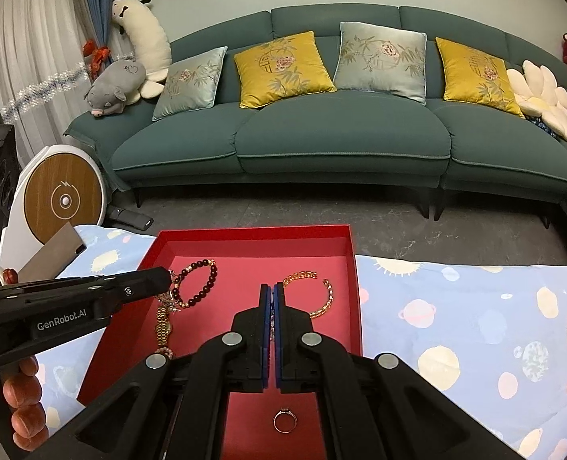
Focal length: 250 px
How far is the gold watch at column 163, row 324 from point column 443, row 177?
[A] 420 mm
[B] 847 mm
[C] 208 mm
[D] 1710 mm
B
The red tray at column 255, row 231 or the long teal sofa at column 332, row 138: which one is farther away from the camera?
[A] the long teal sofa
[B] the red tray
A
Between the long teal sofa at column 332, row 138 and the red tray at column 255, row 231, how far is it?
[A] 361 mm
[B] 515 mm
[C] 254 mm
B
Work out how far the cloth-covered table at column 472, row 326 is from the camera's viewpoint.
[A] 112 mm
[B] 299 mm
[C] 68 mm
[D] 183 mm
D
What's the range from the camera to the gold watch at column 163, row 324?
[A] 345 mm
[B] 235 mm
B
